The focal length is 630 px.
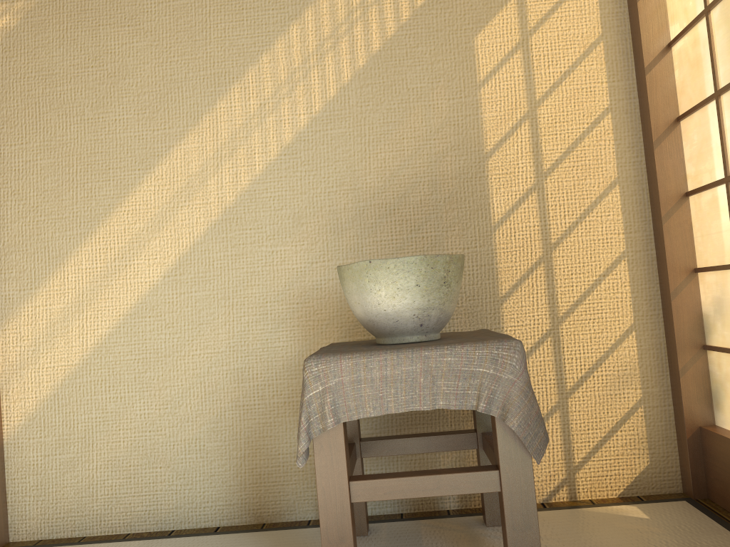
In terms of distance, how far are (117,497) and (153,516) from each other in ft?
0.47

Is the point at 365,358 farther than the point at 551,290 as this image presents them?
No

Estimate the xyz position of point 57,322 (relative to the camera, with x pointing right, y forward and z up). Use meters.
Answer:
(-1.09, 2.24, -0.17)

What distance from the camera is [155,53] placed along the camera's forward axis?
2262 mm

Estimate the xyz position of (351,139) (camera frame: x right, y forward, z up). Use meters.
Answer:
(-0.05, 2.21, 0.47)

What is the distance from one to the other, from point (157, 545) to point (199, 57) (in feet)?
5.44

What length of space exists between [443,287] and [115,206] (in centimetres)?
127

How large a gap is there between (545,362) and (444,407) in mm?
768

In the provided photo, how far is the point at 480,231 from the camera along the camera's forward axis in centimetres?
217

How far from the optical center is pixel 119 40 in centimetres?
227

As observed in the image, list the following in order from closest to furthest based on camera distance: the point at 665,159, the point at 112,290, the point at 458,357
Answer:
the point at 458,357
the point at 665,159
the point at 112,290

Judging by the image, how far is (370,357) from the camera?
151 centimetres

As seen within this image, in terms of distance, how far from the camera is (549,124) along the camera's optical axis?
7.14ft

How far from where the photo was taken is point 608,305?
2139mm

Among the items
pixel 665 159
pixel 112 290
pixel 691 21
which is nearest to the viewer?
pixel 691 21

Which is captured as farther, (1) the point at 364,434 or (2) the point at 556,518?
(1) the point at 364,434

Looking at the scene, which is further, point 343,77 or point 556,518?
point 343,77

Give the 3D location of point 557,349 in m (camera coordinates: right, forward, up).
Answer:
(0.65, 2.14, -0.26)

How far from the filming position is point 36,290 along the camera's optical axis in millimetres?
2246

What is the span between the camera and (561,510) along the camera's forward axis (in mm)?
2005

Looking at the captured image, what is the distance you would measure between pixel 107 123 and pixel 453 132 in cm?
123

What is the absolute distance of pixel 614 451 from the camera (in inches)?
83.3

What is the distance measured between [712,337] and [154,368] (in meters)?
1.85
